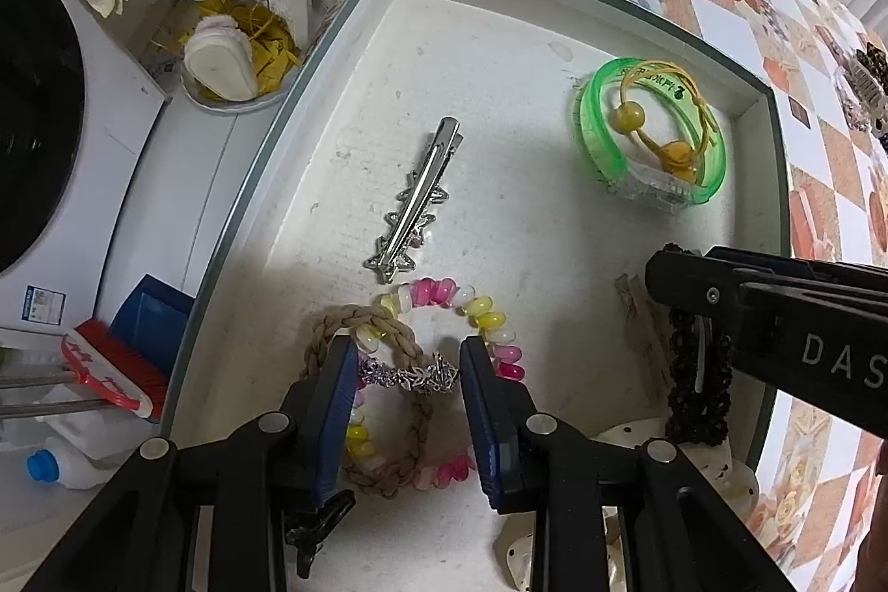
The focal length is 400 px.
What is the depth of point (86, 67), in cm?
51.3
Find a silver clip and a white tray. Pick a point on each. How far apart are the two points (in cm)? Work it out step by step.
Silver clip: pixel (424, 192), depth ≈ 15.0 cm
White tray: pixel (489, 42), depth ≈ 17.2 cm
Difference across the image ≈ 8.4 cm
Depth difference = 17.2 − 15.0 = 2.2 cm
Straight-line distance = √(difference across the image² + depth difference²) = √(8.4² + 2.2²) = 8.7 cm
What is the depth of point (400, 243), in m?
0.145
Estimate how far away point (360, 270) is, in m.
0.146
